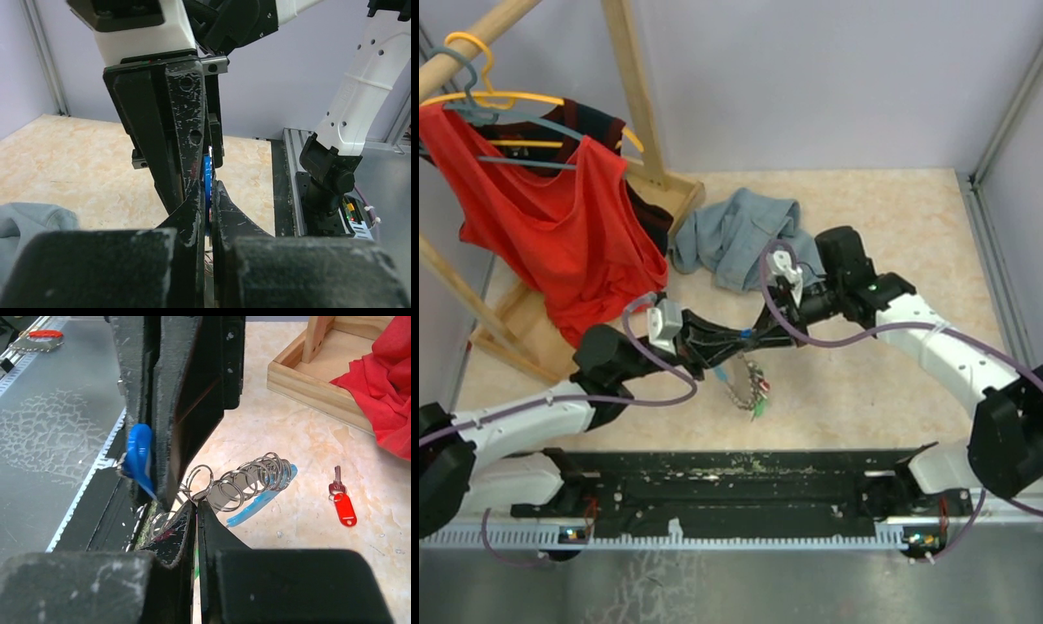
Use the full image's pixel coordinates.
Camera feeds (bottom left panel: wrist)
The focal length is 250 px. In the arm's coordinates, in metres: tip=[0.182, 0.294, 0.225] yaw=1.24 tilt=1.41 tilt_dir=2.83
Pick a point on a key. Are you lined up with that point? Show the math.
Key: pixel (138, 454)
Going straight down, the gripper lands at: (199, 506)
Error right in the picture ≈ -0.010 m
Error up in the picture ≈ -0.011 m, after correcting for the viewing angle (in raw pixels, the point is above the landing spot)
Picture right, in the arm's axes = (cos(yaw), sin(yaw)) = (cos(1.24), sin(1.24)) = (0.325, 0.946)
Picture up, in the arm's axes = (-sin(yaw), cos(yaw)) = (-0.946, 0.325)
Move = error right × picture right + error up × picture up = -0.010 × (0.325, 0.946) + (-0.011) × (-0.946, 0.325) = (0.007, -0.013) m
New position = tip + move = (0.182, 0.294) + (0.007, -0.013) = (0.189, 0.281) m
Length of the move = √(0.007² + (-0.013)²) = 0.015 m
Lined up (within 0.02 m)? 0.015 < 0.02, so yes
